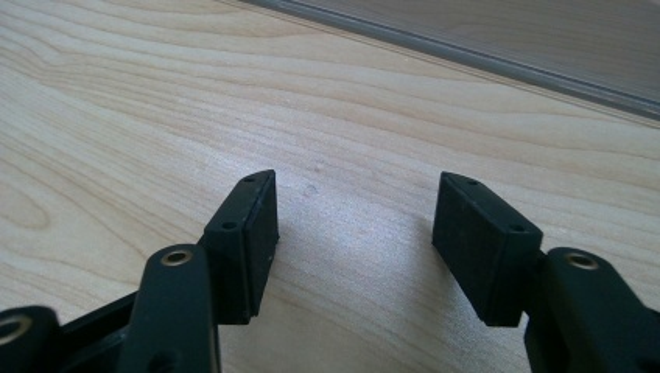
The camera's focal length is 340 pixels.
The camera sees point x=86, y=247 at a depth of 10.7cm.
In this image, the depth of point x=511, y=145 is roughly 12.9cm.
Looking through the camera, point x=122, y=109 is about 13.7cm away.
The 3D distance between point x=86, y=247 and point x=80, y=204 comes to 1.7cm.
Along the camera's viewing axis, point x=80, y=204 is 11.5cm out.
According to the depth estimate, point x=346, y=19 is 16.3cm from the camera.
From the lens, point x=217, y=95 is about 14.0cm away.
